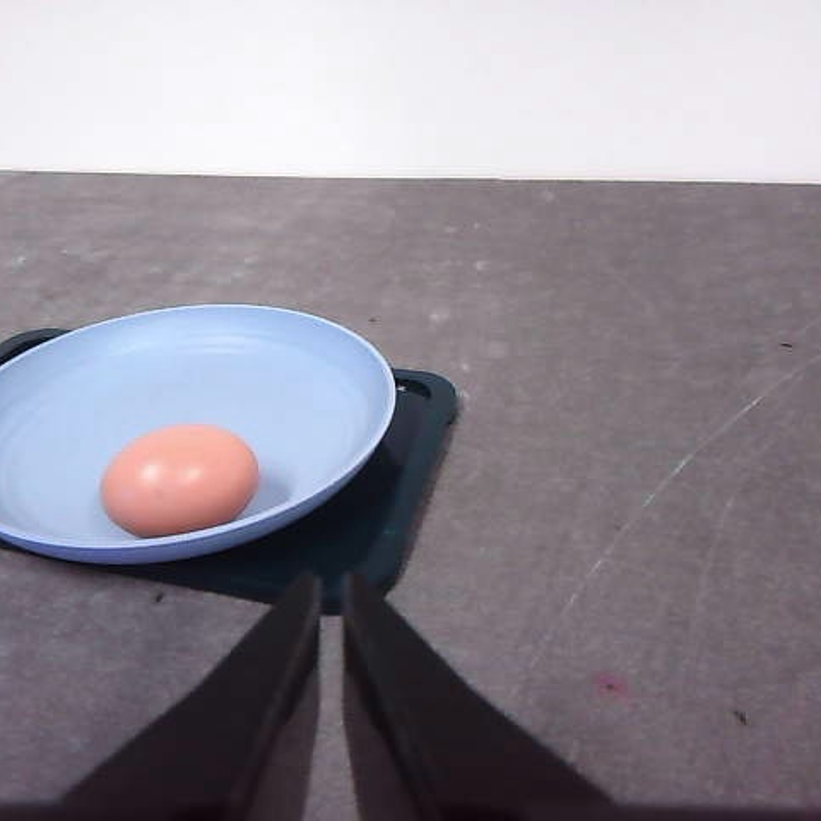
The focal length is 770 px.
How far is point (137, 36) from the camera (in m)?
0.730
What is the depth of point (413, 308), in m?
0.493
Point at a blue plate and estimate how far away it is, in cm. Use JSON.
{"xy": [296, 383], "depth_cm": 39.6}
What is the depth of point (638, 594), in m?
0.281
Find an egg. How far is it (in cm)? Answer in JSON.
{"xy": [185, 478], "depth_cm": 28.7}
